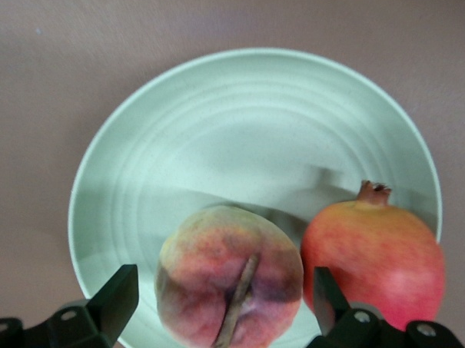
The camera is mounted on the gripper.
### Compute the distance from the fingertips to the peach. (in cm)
2.4 centimeters.

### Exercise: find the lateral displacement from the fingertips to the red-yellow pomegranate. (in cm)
7.4 centimeters right.

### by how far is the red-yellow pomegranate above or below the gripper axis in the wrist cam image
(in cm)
1.6 centimeters up.

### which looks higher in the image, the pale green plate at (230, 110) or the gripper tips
The pale green plate at (230, 110).

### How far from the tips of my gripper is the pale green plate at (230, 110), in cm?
9.5 centimeters.

